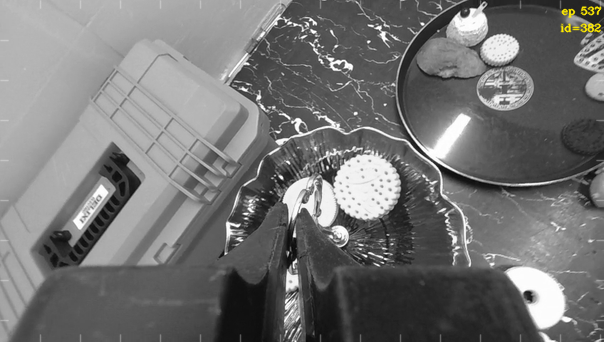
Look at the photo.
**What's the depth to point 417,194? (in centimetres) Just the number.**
21

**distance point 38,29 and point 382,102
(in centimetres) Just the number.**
49

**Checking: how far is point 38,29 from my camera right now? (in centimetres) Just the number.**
38

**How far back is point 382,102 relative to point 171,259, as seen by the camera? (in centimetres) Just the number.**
14

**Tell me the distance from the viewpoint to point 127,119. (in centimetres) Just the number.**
37

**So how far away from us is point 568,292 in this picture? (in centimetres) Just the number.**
37

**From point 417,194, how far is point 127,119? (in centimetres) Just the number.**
34

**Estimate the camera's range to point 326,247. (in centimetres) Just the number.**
9

